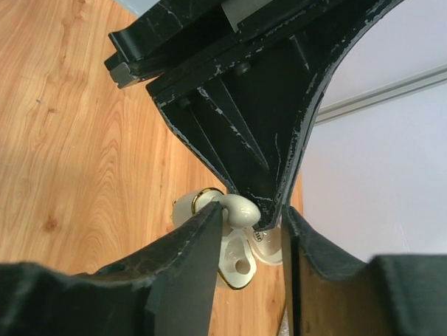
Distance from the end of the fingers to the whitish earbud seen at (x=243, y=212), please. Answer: Looks like 1.0 cm.
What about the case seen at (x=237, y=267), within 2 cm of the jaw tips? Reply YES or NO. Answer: NO.
